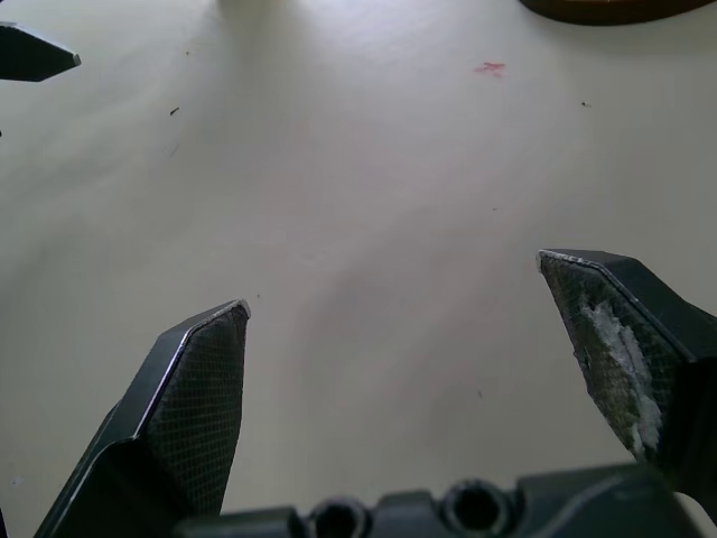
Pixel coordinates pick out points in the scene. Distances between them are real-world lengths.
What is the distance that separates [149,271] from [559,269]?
0.499 ft

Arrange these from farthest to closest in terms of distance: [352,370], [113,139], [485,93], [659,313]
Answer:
[113,139], [485,93], [352,370], [659,313]

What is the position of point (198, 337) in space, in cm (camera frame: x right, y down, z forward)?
(-2.7, 1.2, 7.8)

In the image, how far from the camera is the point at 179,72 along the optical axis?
9.96 inches

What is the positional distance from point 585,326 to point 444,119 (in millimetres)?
122

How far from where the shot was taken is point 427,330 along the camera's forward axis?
0.427ft

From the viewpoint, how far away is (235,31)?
0.26 meters

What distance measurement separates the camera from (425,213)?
15.6 cm

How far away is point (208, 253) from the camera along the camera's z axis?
0.17 m

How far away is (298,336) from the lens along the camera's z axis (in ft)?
0.45

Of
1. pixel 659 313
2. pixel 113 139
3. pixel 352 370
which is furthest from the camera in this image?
pixel 113 139

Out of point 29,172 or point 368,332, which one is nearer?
point 368,332

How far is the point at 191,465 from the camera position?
0.221ft

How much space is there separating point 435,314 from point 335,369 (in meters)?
0.03

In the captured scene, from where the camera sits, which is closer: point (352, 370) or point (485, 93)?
point (352, 370)

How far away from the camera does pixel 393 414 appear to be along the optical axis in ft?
0.38

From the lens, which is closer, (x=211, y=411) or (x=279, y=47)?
(x=211, y=411)

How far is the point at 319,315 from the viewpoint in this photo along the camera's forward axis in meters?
0.14

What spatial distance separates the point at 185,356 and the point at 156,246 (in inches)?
5.07

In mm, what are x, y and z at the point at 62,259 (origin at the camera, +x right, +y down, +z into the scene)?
(-131, -4, 197)

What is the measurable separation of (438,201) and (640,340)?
9.9 centimetres

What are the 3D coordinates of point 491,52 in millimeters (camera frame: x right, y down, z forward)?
(62, -97, 196)

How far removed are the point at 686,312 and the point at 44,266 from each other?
0.23 meters
